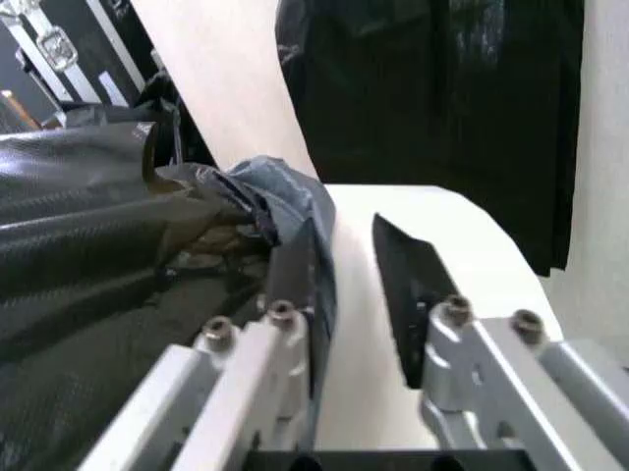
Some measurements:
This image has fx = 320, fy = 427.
**Give the depth of point x=588, y=203 relative to the camera.**
Roughly 32 centimetres from the viewpoint.

**How far from the camera would you say point x=510, y=209 is?**
Roughly 33 centimetres.

**At what distance from the camera does point x=385, y=41 appear?**
Close to 33 centimetres.

**Judge whether point x=613, y=183 lies more than 20 centimetres away from the camera. Return a boolean.**
true

**For this image, is the camera closer to point x=580, y=238 or not, when compared with point x=547, y=112? Return a boolean.**
false

**Depth estimate for point x=357, y=141, please.**
It's about 42 centimetres away.

**Kindly provide the distance between point x=580, y=238 and point x=547, y=112.**
Somewhere around 15 centimetres.

